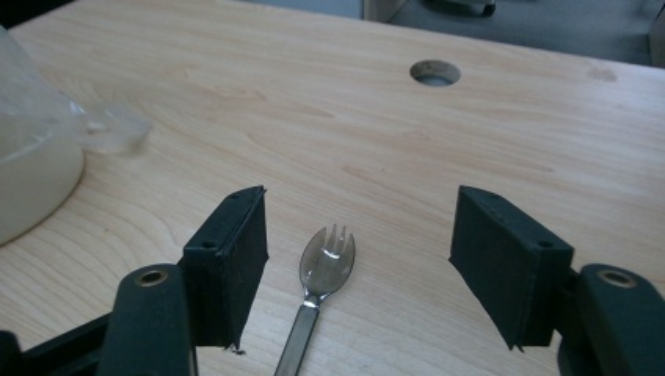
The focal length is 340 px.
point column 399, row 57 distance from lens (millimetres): 359
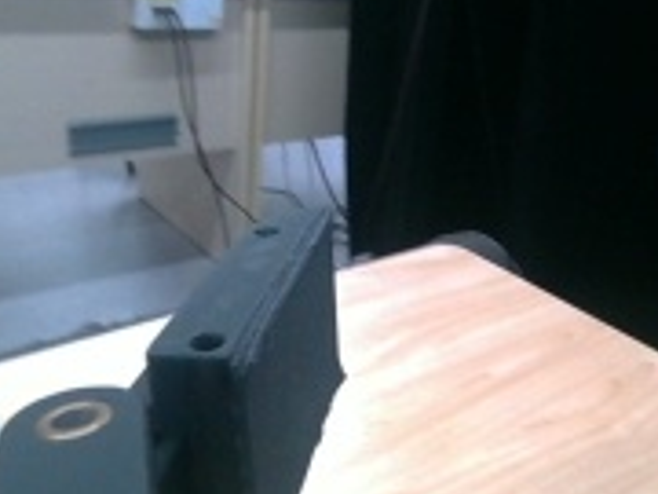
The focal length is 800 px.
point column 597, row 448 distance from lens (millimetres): 483
